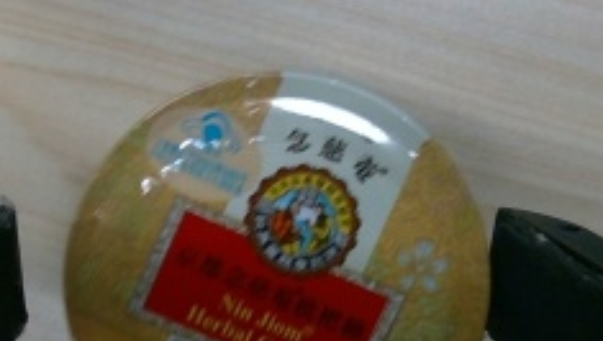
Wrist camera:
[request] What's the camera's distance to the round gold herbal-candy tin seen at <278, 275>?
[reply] 9.2cm
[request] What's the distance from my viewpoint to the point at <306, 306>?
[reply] 9.2cm
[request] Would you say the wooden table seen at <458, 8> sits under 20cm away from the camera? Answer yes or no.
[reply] Yes
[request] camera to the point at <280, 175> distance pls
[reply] 9.1cm
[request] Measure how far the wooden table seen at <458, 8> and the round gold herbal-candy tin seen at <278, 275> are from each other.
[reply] 6.6cm
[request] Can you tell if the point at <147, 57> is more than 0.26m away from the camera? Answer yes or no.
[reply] No
